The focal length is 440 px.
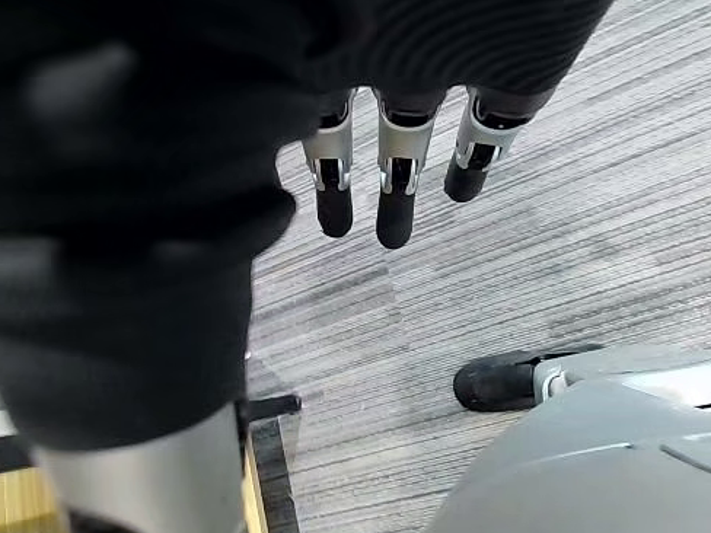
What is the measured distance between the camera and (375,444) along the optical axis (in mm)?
577

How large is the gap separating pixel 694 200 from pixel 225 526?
583 mm

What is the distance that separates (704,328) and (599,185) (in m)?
0.191

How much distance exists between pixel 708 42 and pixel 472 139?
0.566 m

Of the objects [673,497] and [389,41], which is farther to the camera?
[673,497]

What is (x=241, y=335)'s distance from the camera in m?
0.065

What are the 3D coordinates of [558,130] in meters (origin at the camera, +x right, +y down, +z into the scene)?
(0.258, -0.173, 0.550)

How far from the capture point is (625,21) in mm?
540

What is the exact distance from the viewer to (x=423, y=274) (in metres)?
0.587

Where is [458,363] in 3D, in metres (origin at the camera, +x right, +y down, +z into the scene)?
(0.129, 0.122, 0.552)

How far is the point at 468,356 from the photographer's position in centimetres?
54.9

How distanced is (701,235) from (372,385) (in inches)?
16.71

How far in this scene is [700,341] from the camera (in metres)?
0.460

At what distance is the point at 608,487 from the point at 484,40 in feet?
0.351

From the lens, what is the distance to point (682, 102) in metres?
0.501

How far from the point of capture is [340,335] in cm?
62.1

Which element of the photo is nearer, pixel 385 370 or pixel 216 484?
pixel 216 484

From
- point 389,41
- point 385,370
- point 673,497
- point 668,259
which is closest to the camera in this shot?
point 389,41

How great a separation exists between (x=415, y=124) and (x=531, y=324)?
0.453m

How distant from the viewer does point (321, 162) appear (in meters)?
0.143

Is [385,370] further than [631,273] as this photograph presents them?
Yes

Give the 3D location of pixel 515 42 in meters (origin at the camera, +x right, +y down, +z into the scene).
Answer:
(0.027, -0.037, 0.072)

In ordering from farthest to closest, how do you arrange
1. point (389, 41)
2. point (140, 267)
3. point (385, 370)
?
1. point (385, 370)
2. point (389, 41)
3. point (140, 267)
